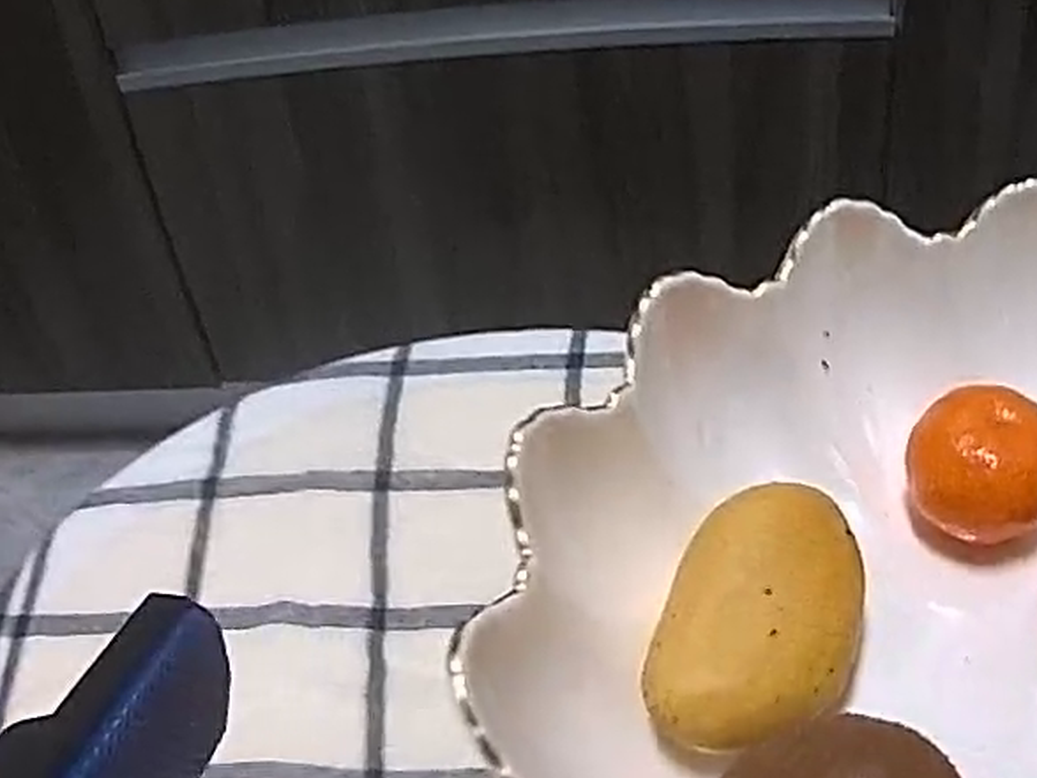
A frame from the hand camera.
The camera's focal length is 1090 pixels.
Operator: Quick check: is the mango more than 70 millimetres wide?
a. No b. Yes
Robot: a
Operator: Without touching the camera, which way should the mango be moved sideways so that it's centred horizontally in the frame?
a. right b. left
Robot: b
